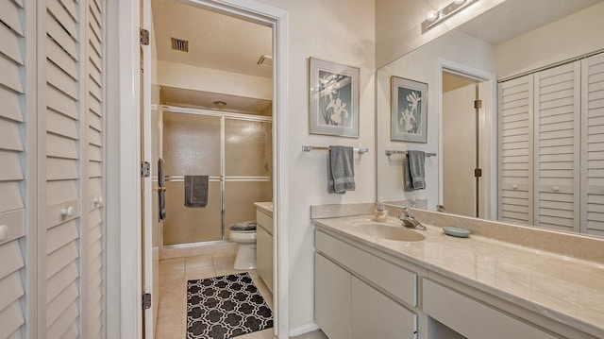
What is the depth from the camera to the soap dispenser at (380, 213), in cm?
163.2
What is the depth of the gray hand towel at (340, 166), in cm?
170.4
